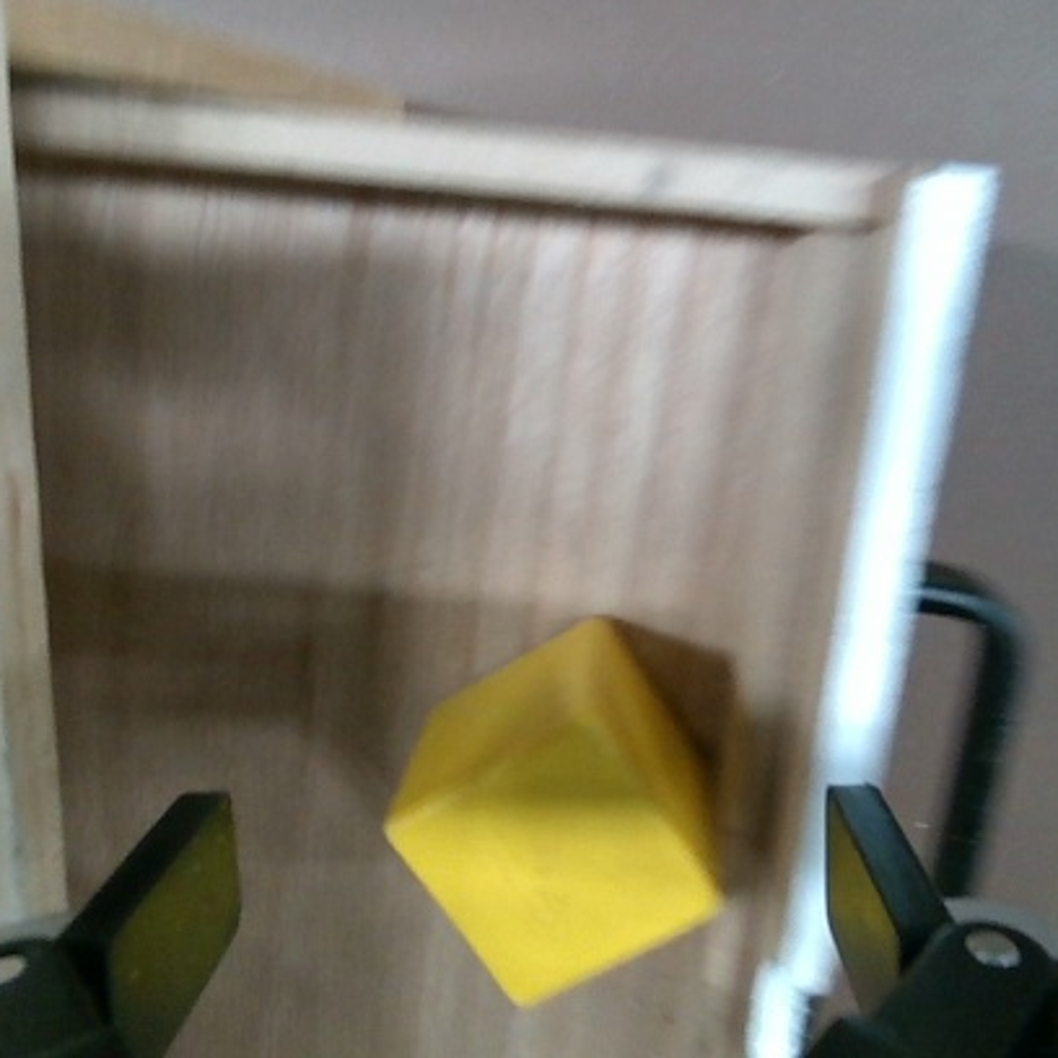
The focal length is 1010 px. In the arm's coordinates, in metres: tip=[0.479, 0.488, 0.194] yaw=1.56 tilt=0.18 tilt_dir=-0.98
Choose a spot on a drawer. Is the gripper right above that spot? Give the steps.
Drawer: pixel (411, 436)
Where the gripper would land: (539, 784)
Offset right in the picture ≈ -0.034 m
Offset up in the picture ≈ 0.050 m
Picture right, in the arm's axes = (cos(yaw), sin(yaw)) = (cos(1.56), sin(1.56)) = (0.011, 1.000)
Picture up, in the arm's axes = (-sin(yaw), cos(yaw)) = (-1.000, 0.011)
Move = offset right × picture right + offset up × picture up = -0.034 × (0.011, 1.000) + 0.050 × (-1.000, 0.011) = (-0.050, -0.033) m
New position = tip + move = (0.479, 0.488) + (-0.050, -0.033) = (0.429, 0.455) m
Length of the move = √((-0.050)² + (-0.033)²) = 0.060 m
Lined up (within 0.02 m)? 0.060 ≥ 0.02, so no
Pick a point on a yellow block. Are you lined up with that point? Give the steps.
Yellow block: pixel (561, 812)
Where the gripper would land: (539, 784)
Offset right in the picture ≈ 0.004 m
Offset up in the picture ≈ -0.006 m
Picture right, in the arm's axes = (cos(yaw), sin(yaw)) = (cos(1.56), sin(1.56)) = (0.011, 1.000)
Picture up, in the arm's axes = (-sin(yaw), cos(yaw)) = (-1.000, 0.011)
Move = offset right × picture right + offset up × picture up = 0.004 × (0.011, 1.000) + (-0.006) × (-1.000, 0.011) = (0.006, 0.004) m
New position = tip + move = (0.479, 0.488) + (0.006, 0.004) = (0.485, 0.492) m
Length of the move = √(0.006² + 0.004²) = 0.007 m
Lined up (within 0.02 m)? 0.007 < 0.02, so yes
